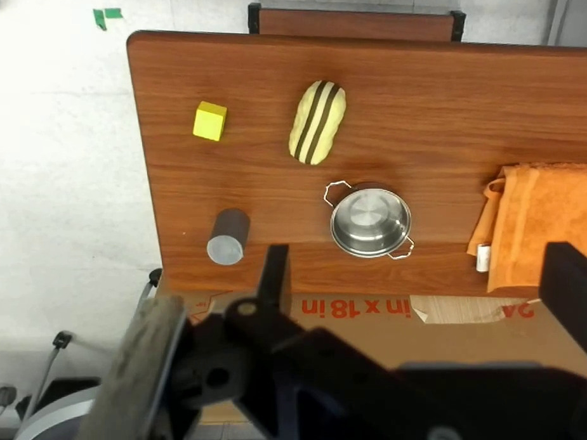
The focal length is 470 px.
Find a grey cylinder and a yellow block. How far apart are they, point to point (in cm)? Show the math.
Grey cylinder: pixel (231, 228), depth ≈ 57.4 cm
Yellow block: pixel (209, 123), depth ≈ 50.9 cm
Gap across the image ≈ 11.7 cm
Depth gap = 57.4 − 50.9 = 6.5 cm
Total distance = √(gap across the image² + depth gap²) = √(11.7² + 6.5²) = 13.4 cm
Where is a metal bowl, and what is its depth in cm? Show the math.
Position in the image: (372, 212)
Edge pixels: (330, 220), (410, 222)
Size in the image = √((410 − 330)² + (222 − 220)²) = 80 px
Physical size ≈ 10.0 cm
Depth = focal length × physical size ÷ size in the image = 470 × 10.0 ÷ 80 = 58.8 cm
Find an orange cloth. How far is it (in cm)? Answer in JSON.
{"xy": [555, 203], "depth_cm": 54.1}
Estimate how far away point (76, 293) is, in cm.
161.8
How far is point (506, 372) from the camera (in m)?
0.095
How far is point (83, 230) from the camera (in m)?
1.485
